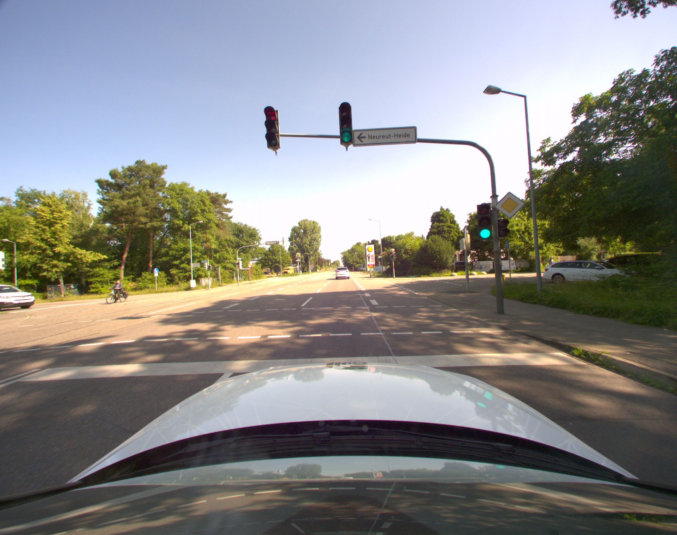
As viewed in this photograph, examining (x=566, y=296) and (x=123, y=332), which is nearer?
(x=123, y=332)

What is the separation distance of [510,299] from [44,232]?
1592 inches

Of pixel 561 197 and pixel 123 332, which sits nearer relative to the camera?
pixel 123 332

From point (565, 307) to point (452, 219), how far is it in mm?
32695

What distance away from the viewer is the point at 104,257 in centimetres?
2864

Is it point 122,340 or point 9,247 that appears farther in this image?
point 9,247

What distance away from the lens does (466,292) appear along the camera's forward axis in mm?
14003

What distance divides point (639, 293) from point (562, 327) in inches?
116

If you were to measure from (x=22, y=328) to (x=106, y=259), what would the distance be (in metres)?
30.4

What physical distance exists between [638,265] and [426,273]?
73.6 ft

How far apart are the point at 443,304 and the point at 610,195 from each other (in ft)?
31.0

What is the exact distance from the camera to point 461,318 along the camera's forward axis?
744 cm

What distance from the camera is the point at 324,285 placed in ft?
76.0

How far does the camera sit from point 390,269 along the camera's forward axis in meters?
37.3

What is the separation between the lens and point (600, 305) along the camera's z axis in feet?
23.6

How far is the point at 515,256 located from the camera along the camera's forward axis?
100 ft

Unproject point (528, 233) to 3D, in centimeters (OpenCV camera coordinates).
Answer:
(2223, -382, 3036)

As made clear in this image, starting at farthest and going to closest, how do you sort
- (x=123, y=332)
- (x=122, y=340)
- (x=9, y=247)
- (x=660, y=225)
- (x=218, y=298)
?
(x=9, y=247), (x=218, y=298), (x=660, y=225), (x=123, y=332), (x=122, y=340)

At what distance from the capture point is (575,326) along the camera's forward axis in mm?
6038

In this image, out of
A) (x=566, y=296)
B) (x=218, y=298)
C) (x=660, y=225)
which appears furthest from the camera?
(x=218, y=298)

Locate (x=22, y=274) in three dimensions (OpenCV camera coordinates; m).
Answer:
(-40.62, 1.12, 32.06)

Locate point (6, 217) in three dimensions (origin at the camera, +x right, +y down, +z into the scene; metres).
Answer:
(-41.68, -5.93, 31.34)

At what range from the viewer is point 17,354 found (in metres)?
5.46
